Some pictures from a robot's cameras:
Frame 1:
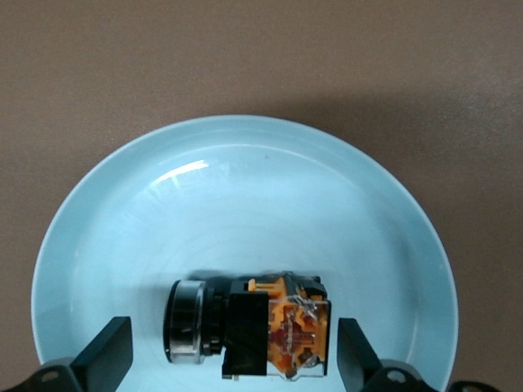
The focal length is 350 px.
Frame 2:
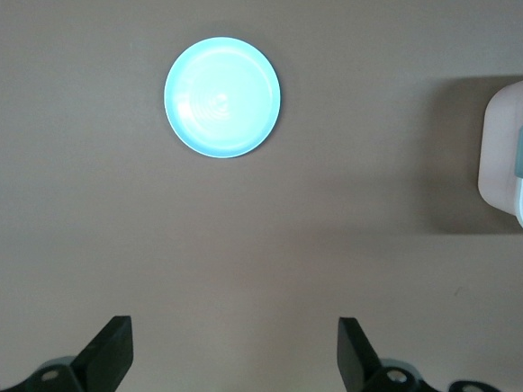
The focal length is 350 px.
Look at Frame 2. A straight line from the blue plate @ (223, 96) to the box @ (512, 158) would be 0.425 m long.
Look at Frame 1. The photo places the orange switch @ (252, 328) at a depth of 0.136 m.
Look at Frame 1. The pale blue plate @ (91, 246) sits 0.154 m from the camera.
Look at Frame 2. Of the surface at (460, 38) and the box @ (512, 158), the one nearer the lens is the box @ (512, 158).
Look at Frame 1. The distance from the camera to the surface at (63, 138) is 0.158 m.
